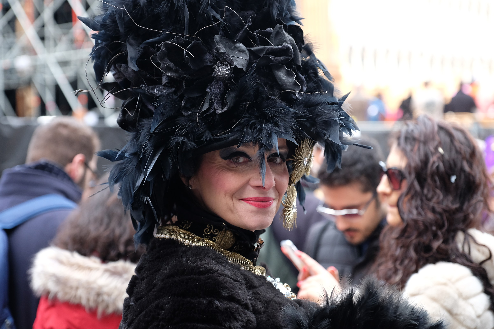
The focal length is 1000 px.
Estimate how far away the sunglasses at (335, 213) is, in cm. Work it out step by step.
Edges: (317, 206), (374, 199)
True size: about 15.9 cm
Size in the image = sqrt((374 - 317)^2 + (206 - 199)^2) = 57 px
Distance = focal length * true size / size in the image = 1000 * 15.9 / 57 = 278.9 cm
